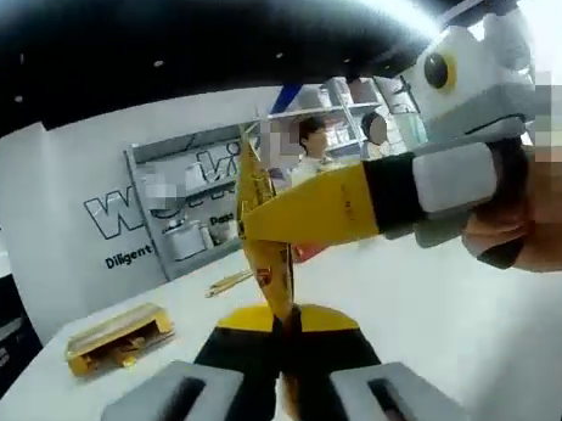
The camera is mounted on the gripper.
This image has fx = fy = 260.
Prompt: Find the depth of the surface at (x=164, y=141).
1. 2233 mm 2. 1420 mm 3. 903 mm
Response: 1. 2233 mm

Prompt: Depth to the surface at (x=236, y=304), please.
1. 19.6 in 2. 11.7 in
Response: 1. 19.6 in

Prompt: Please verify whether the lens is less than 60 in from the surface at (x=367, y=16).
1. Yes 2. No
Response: 2. No

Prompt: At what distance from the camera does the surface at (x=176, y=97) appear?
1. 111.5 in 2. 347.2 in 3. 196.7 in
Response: 1. 111.5 in

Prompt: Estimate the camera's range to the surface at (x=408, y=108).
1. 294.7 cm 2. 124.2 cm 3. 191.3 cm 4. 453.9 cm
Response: 3. 191.3 cm

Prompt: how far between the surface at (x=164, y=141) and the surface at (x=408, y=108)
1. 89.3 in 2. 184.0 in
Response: 1. 89.3 in

